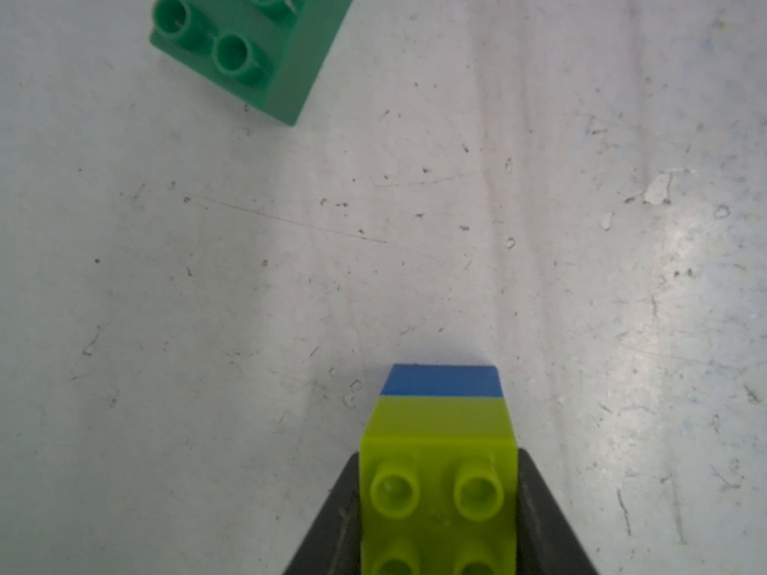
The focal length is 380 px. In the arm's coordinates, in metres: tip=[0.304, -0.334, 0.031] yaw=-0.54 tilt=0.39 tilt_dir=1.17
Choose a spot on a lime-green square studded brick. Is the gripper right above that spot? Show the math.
Lime-green square studded brick: pixel (439, 445)
Where the gripper would land: (435, 466)
Offset right in the image ≈ 0.002 m
Offset up in the image ≈ 0.018 m
Image right, in the arm's axes = (cos(yaw), sin(yaw)) = (cos(-0.54), sin(-0.54)) = (0.858, -0.514)
Image up, in the arm's axes = (-sin(yaw), cos(yaw)) = (0.514, 0.858)
Move = offset right × image right + offset up × image up = 0.002 × (0.858, -0.514) + 0.018 × (0.514, 0.858) = (0.011, 0.014) m
Goal = tip + move = (0.304, -0.334) + (0.011, 0.014) = (0.315, -0.320) m
Distance to move = √(0.011² + 0.014²) = 0.018 m
Lined up (within 0.02 m)? 0.018 < 0.02, so yes
